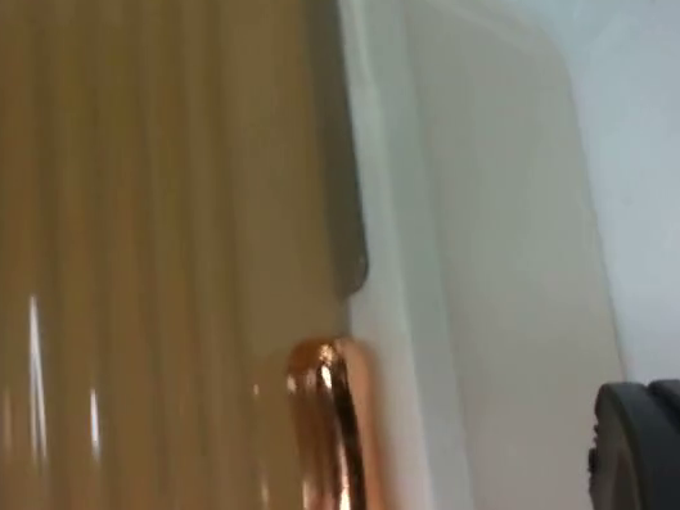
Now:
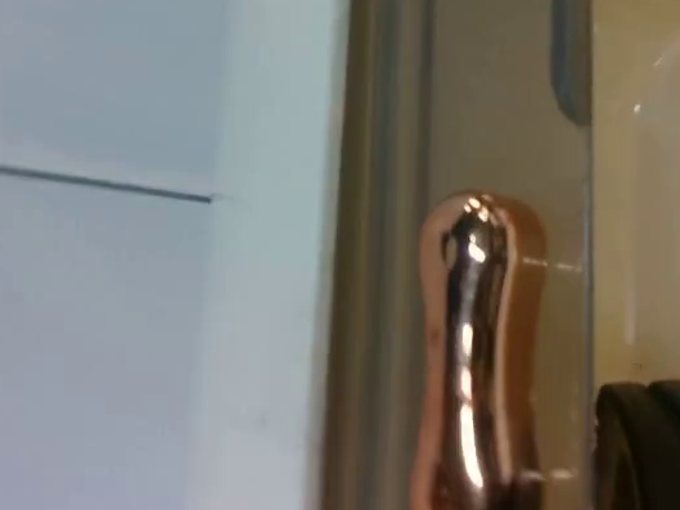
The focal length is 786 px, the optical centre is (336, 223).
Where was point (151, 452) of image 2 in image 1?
out of view
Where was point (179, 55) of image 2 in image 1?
out of view
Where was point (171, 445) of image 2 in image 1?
out of view
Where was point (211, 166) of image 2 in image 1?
out of view
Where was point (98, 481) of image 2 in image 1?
out of view
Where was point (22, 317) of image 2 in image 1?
out of view
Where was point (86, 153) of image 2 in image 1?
out of view
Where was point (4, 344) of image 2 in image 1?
out of view
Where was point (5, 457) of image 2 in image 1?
out of view
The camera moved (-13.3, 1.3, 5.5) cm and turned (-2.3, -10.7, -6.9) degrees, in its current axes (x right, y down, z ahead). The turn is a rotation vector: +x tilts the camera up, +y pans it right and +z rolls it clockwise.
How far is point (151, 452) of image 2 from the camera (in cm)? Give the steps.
Match in image 1: out of view, so can't triangulate
Depth: about 40.2 cm
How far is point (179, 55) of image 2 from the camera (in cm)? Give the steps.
Match in image 1: out of view, so can't triangulate
Depth: about 36.8 cm
